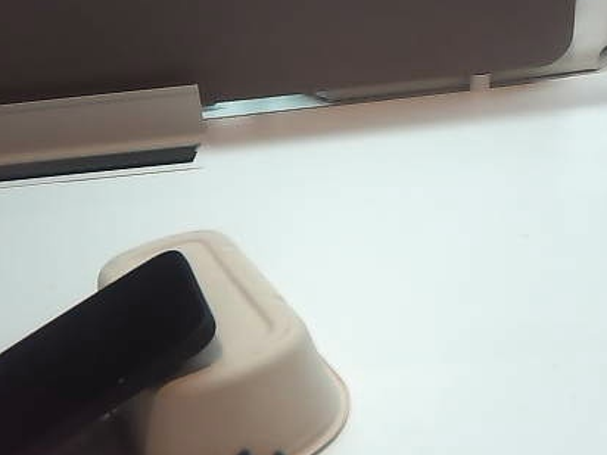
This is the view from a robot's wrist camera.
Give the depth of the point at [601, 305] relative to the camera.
39.2 centimetres
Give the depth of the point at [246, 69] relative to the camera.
75.7 centimetres
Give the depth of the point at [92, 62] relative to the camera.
75.1 centimetres
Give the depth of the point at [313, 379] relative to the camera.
32.7 centimetres
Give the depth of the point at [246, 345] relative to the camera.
31.7 centimetres
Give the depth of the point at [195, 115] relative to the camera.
74.5 centimetres
